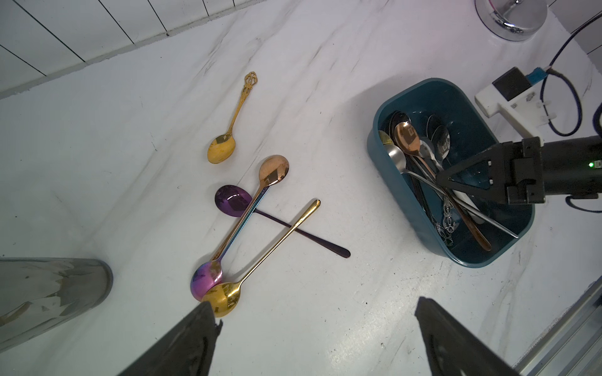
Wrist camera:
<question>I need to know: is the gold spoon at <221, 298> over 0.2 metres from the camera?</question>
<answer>yes</answer>
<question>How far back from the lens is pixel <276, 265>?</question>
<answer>Close to 0.297 metres.</answer>
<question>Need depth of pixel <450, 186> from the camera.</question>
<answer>It's about 0.275 metres away.</answer>
